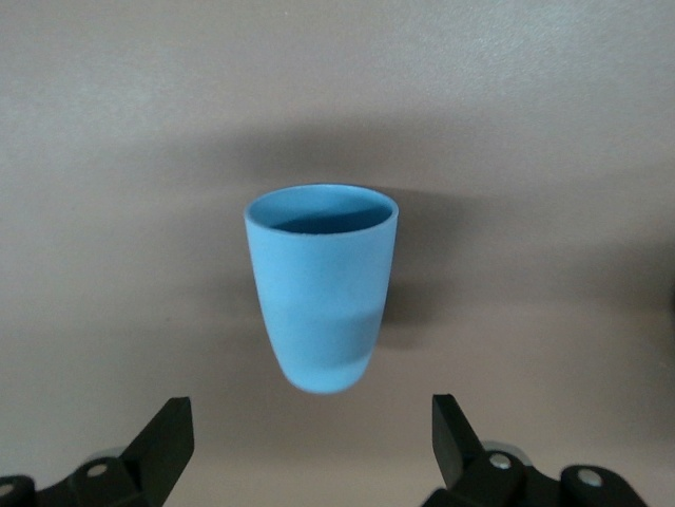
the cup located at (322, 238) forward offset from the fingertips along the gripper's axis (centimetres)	3
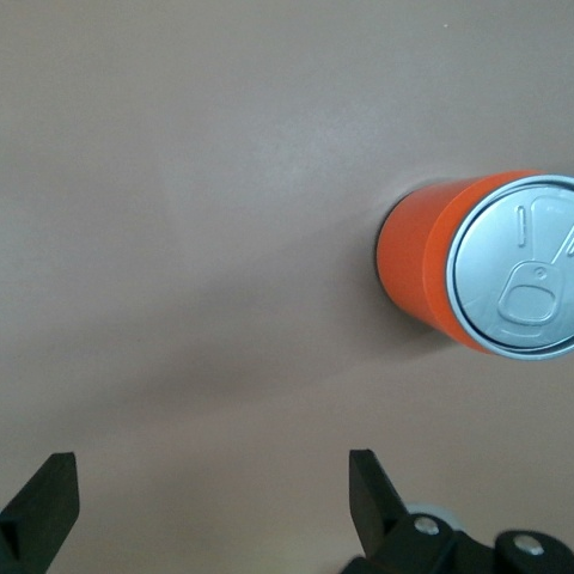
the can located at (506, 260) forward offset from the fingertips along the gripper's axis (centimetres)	25
